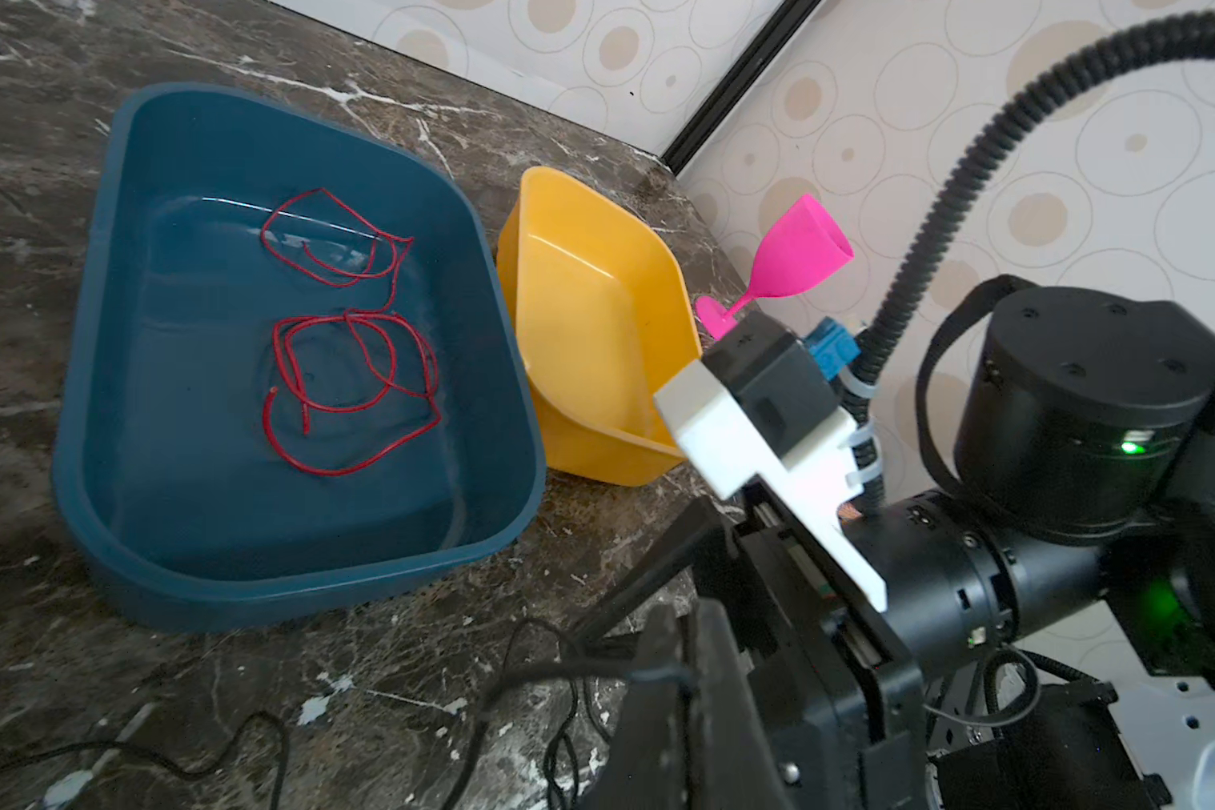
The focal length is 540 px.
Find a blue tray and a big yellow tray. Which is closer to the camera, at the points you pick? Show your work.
Blue tray: at (221, 541), depth ≈ 21.5 cm
Big yellow tray: at (589, 274), depth ≈ 50.3 cm
Comparison: 21.5 < 50.3
Closer: blue tray
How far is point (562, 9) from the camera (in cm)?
62.2
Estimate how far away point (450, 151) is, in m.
0.48
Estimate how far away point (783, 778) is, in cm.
14.7
